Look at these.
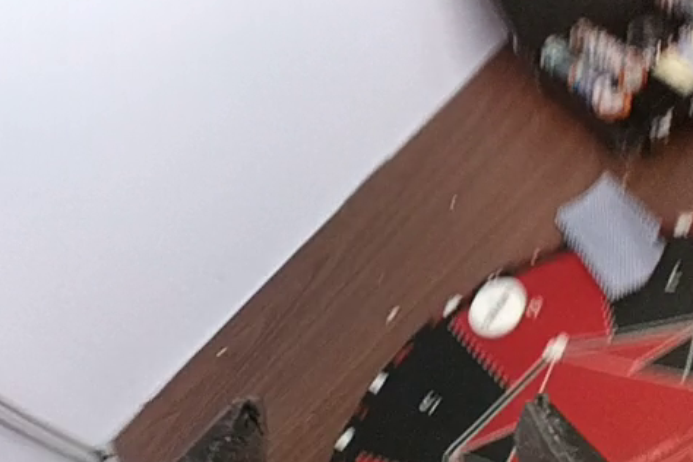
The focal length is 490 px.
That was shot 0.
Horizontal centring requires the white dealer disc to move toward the left.
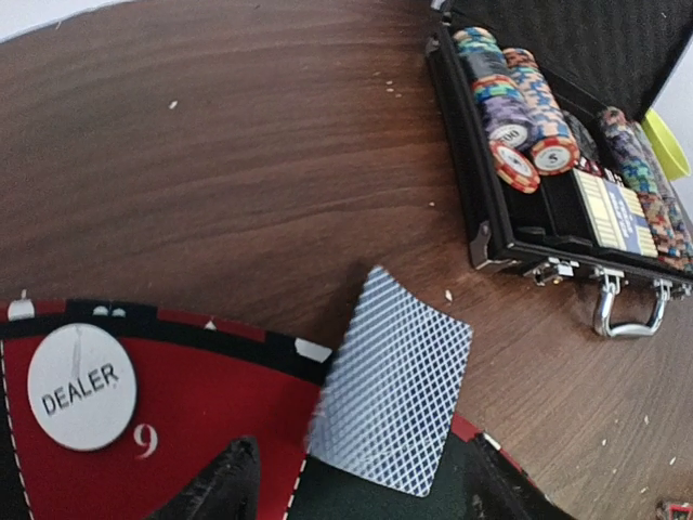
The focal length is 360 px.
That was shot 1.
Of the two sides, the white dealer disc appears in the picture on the left.
